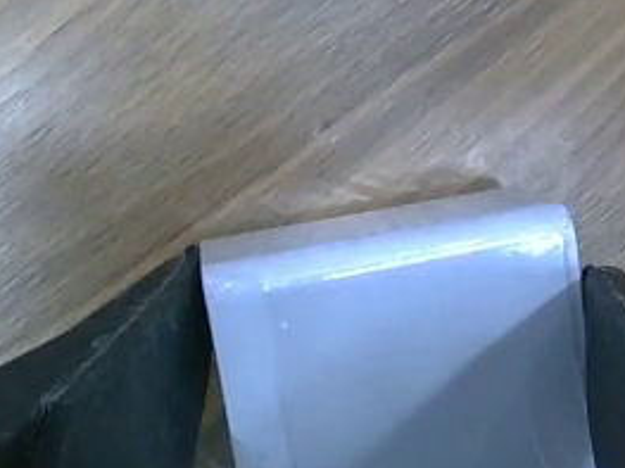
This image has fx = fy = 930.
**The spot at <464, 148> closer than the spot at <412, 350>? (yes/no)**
No

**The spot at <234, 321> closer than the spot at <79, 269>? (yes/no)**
Yes

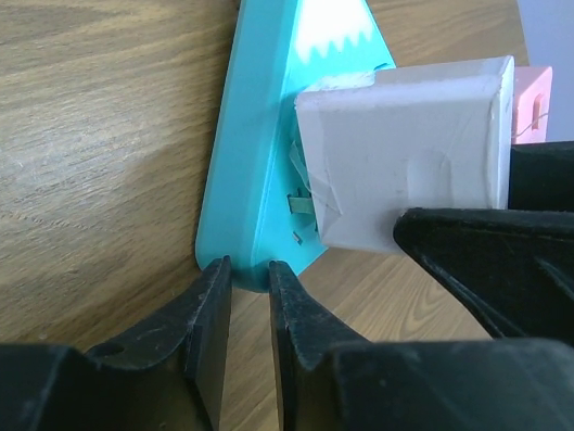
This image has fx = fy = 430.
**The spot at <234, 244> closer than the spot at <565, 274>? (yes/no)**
No

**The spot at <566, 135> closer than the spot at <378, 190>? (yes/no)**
No

